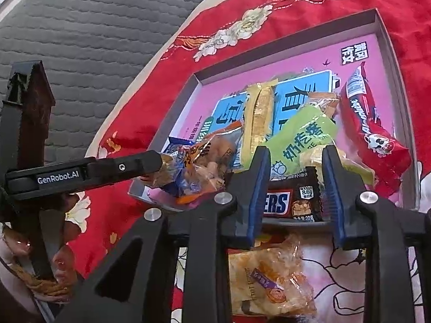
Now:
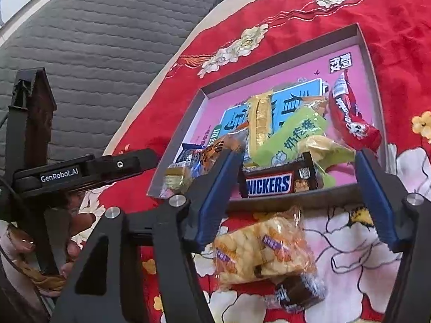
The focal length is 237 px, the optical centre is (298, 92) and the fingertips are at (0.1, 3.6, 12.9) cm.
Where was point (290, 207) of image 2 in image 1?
[287, 235]
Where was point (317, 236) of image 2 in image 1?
[319, 269]
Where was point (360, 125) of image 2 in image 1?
[382, 139]
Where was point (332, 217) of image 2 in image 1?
[339, 249]
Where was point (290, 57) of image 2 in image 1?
[296, 43]
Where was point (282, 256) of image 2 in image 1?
[275, 297]
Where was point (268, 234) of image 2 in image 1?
[259, 269]
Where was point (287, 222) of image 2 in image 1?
[283, 253]
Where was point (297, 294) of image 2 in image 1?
out of view
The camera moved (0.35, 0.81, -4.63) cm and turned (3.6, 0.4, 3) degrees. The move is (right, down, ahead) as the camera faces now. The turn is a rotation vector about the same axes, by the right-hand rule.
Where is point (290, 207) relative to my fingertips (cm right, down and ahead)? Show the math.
In image 1: (287, 235)
Lens distortion: too large to triangulate
Estimated depth ≈ 17.9 cm
Right of the camera ≈ -0.6 cm
Down from the camera ≈ 9.5 cm
From the fingertips = (right, down, depth) - fingertips = (-0.6, 9.5, 17.9) - (0.1, 3.6, 12.9) = (-0.7, 5.9, 5.0) cm
Is that point where the fingertips would close? no
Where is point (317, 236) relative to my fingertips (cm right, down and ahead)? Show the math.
In image 1: (319, 269)
Lens distortion: too large to triangulate
Estimated depth ≈ 16.0 cm
Right of the camera ≈ 1.5 cm
Down from the camera ≈ 11.2 cm
From the fingertips = (right, down, depth) - fingertips = (1.5, 11.2, 16.0) - (0.1, 3.6, 12.9) = (1.4, 7.6, 3.1) cm
Is that point where the fingertips would close? no
